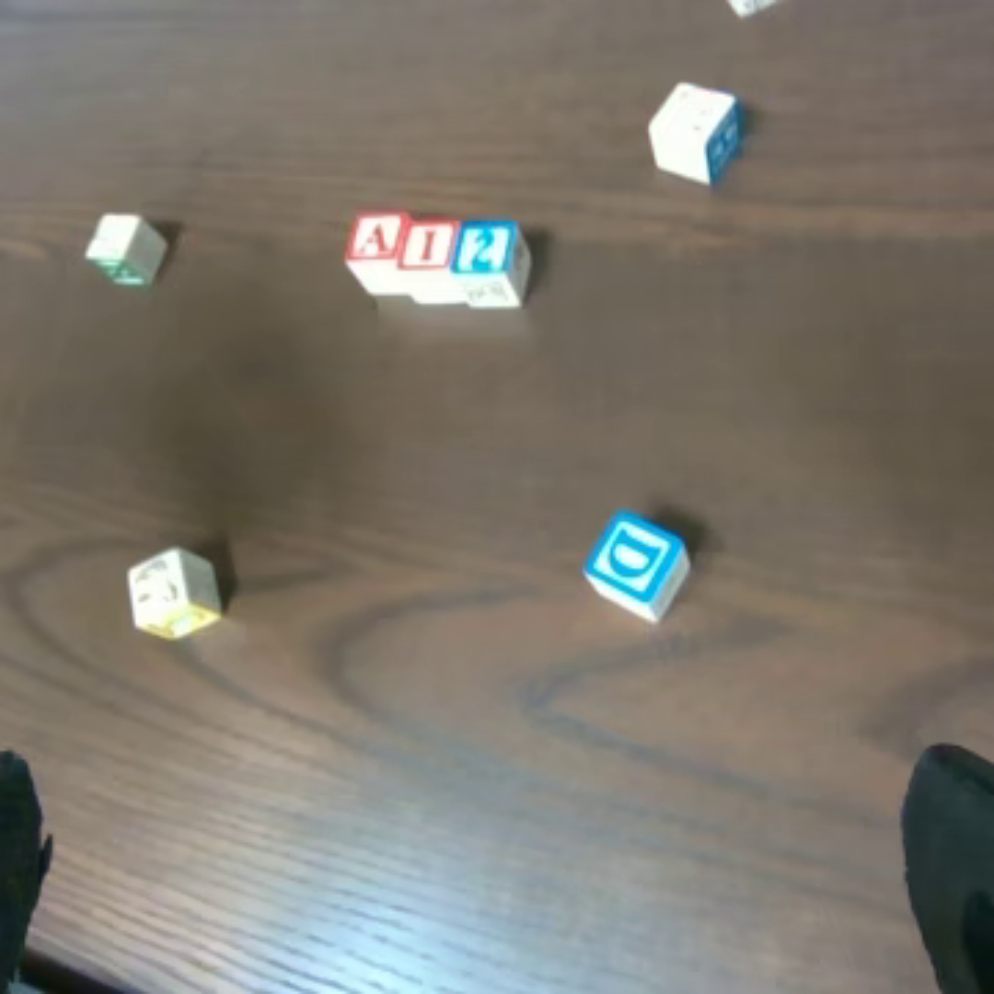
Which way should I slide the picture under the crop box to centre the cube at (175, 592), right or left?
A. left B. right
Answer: B
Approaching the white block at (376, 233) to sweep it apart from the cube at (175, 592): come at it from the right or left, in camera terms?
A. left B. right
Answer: A
